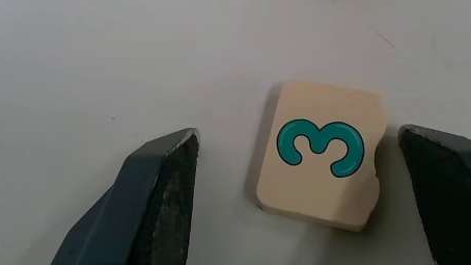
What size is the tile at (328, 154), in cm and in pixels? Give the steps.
True size: about 2.6 cm
Opposite edges: (268, 142), (374, 163)
Size in pixels = sqrt((374 - 268)^2 + (163 - 142)^2) = 108 px
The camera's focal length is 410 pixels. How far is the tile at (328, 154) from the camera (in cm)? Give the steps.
Depth = focal length * true size / size in pixels = 410 * 2.6 / 108 = 9.9 cm
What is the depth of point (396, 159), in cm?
10.0
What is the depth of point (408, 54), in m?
0.12
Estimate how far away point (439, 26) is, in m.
0.12
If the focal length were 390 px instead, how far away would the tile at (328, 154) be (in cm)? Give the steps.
Depth = focal length * true size / size in pixels = 390 * 2.6 / 108 = 9.4 cm
